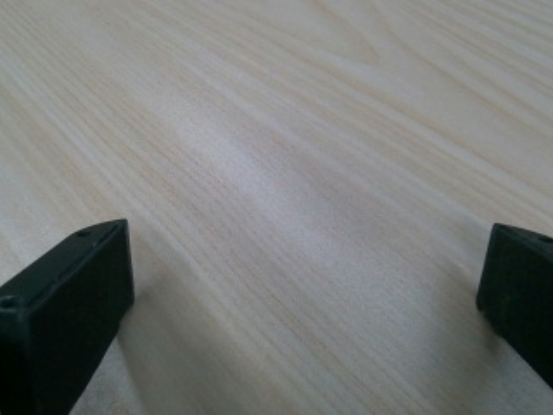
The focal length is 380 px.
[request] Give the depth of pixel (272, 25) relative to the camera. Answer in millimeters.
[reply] 148mm
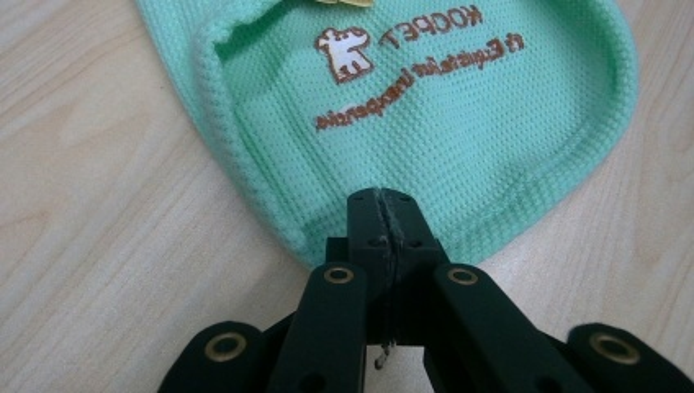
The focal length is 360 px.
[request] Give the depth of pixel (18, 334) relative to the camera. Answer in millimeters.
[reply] 95mm
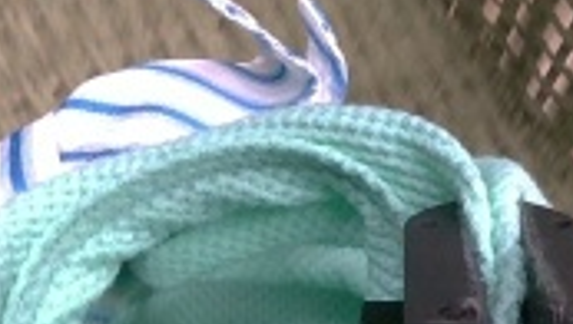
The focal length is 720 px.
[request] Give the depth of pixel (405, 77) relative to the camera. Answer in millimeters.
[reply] 215mm
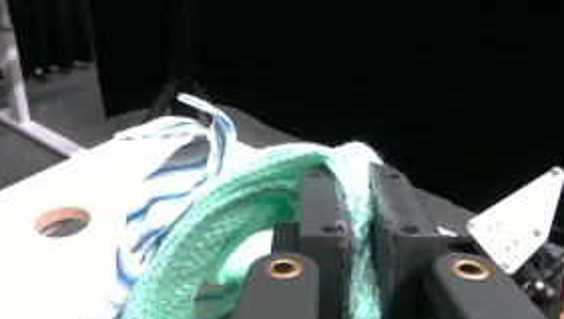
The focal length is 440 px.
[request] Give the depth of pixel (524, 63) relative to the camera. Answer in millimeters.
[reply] 1035mm
